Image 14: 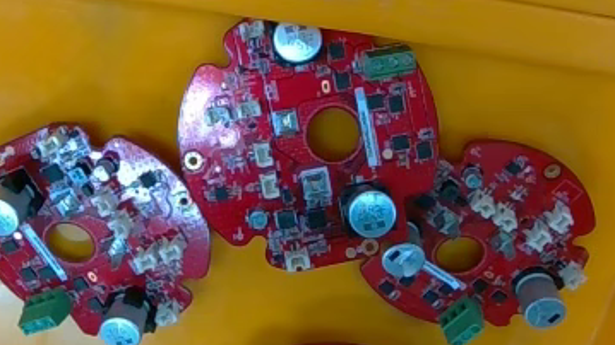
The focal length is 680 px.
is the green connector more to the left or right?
right

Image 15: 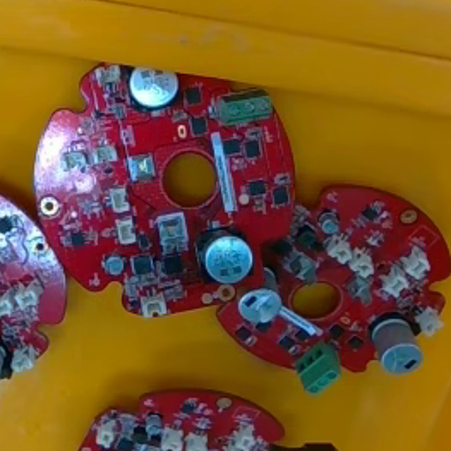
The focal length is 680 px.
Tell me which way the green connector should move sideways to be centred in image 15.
left

